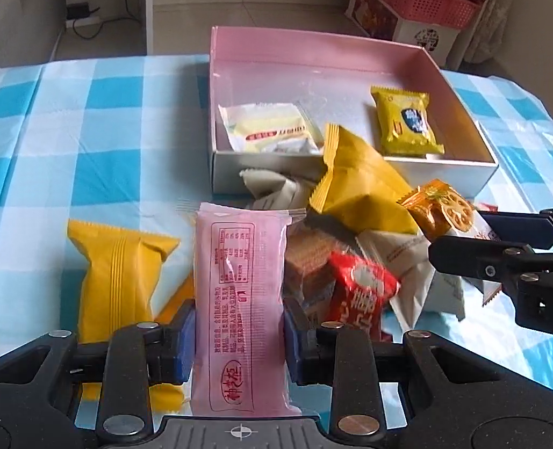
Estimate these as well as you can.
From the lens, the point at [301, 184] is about 10.5in away.
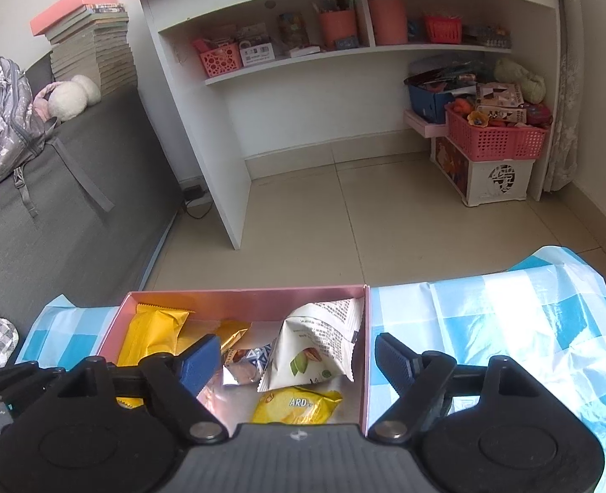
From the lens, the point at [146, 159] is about 34.4in away.
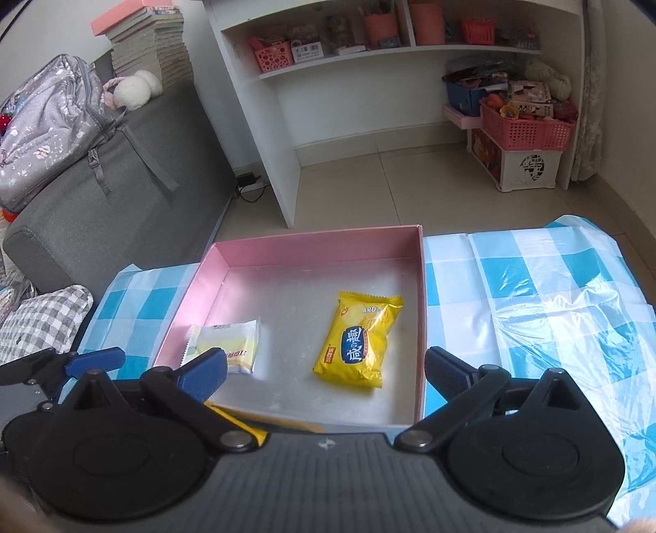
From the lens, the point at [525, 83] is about 24.4in away.
